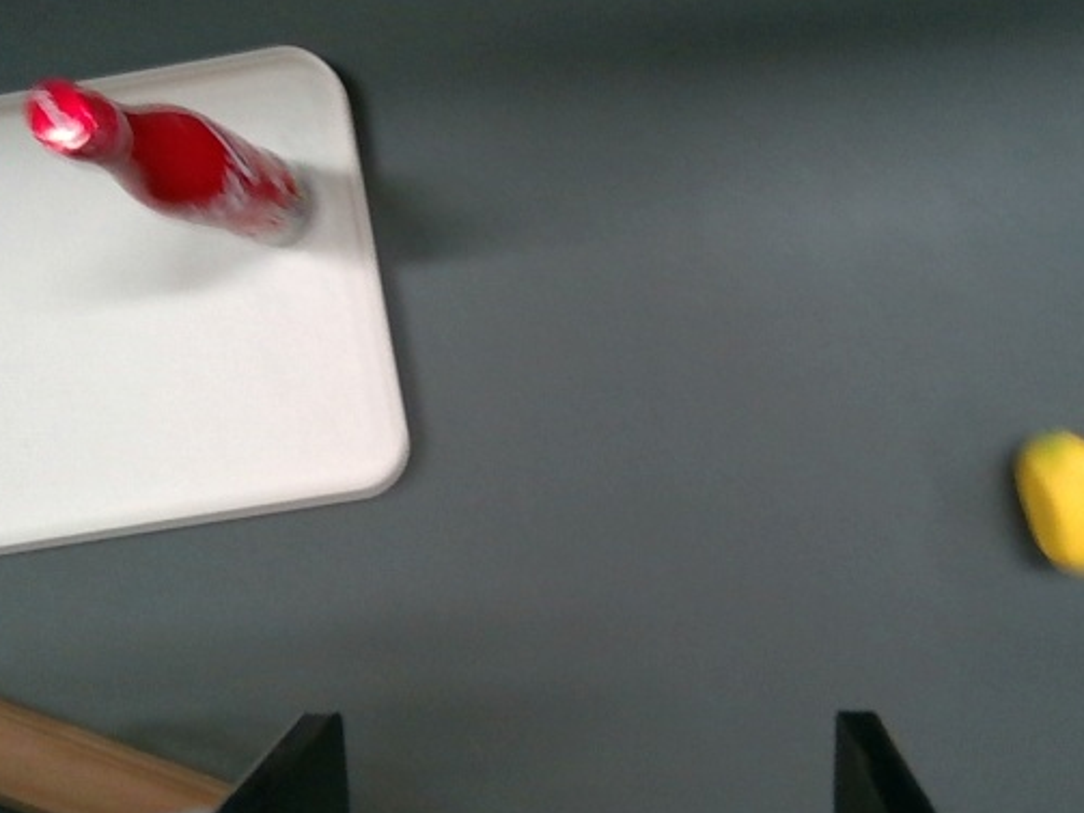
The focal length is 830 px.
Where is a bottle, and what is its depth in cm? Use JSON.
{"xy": [171, 156], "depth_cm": 37.3}
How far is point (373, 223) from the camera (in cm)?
50.7
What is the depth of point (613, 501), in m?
0.52
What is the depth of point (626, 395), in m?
0.52
